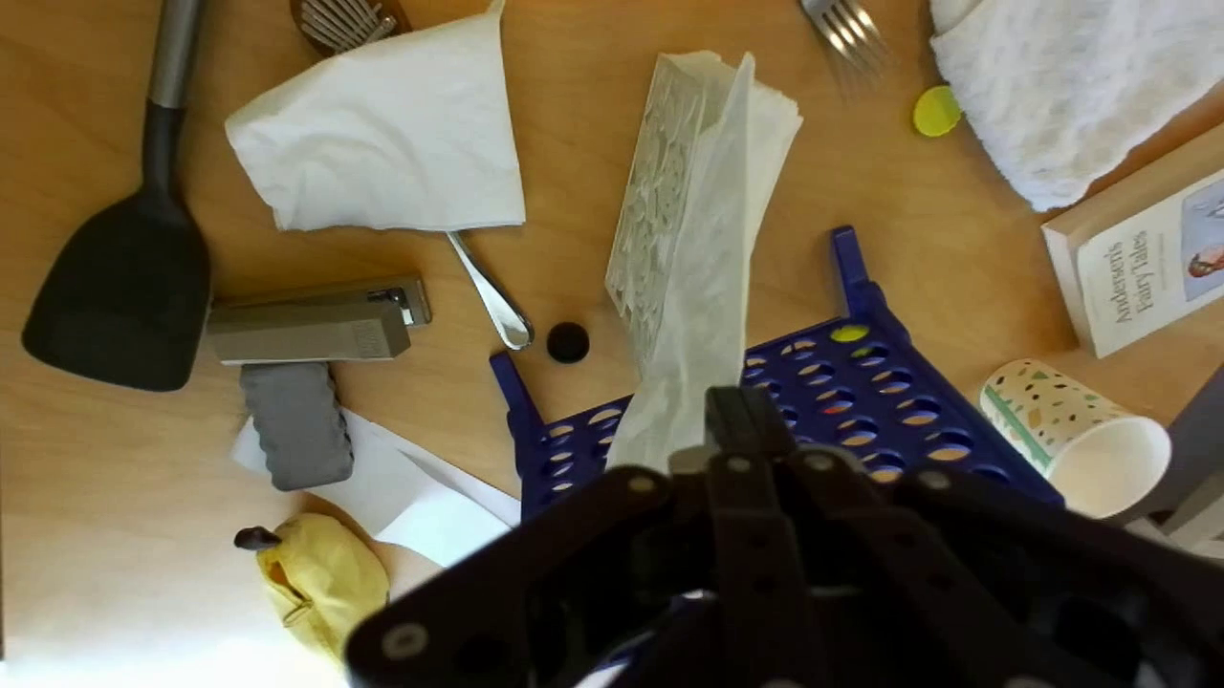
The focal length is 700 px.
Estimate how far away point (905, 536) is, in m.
0.098
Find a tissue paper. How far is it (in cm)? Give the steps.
Position in the image: (371, 144)
Endpoints: (230, 141), (507, 112)
Span in pixels = √((507 - 230)² + (141 - 112)²) = 279 px
Physical span ≈ 15.6 cm
Depth = focal length · physical span / span in pixels = 700 · 15.6 / 279 = 39.1 cm
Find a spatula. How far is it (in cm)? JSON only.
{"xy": [120, 304], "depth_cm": 43.4}
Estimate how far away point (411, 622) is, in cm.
8.8
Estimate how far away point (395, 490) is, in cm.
56.1
